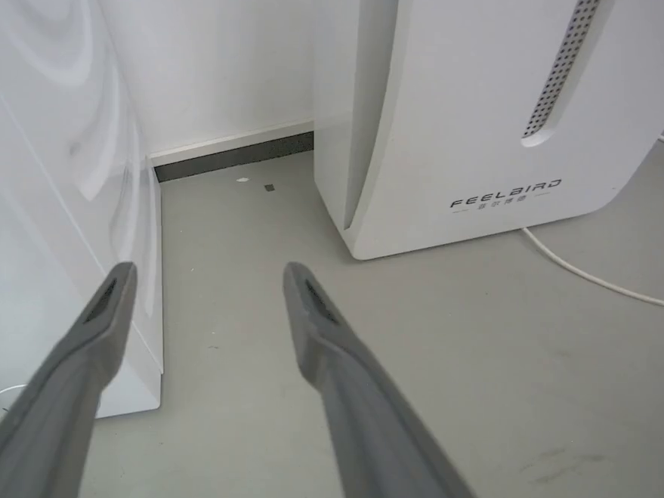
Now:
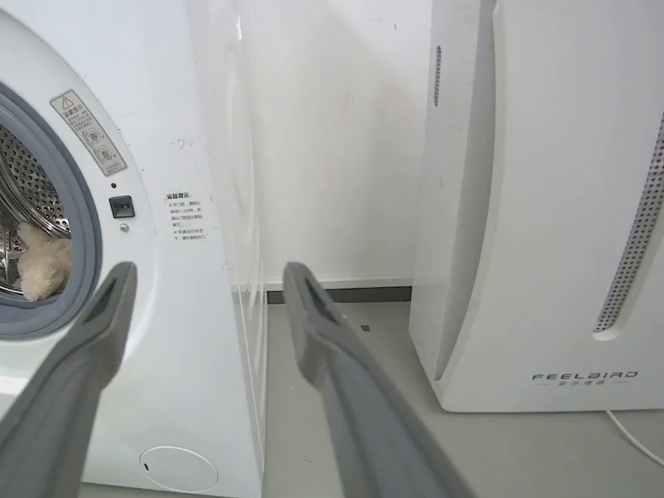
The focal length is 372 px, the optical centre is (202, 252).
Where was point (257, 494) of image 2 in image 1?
[155, 402]
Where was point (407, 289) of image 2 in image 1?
[309, 135]
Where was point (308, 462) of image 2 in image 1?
[215, 350]
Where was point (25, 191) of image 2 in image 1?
out of view
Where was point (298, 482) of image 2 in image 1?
[205, 375]
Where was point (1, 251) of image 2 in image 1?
out of view
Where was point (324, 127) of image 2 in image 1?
out of view
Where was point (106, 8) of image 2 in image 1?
out of view
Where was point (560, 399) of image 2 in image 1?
[477, 224]
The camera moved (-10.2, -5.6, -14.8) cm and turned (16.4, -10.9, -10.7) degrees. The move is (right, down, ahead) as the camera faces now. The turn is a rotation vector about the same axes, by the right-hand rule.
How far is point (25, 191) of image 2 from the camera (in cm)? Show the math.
In image 1: out of view, so can't triangulate
Estimated depth ≈ 66.6 cm
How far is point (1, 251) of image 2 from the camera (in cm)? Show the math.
In image 1: out of view, so can't triangulate
Estimated depth ≈ 61.5 cm
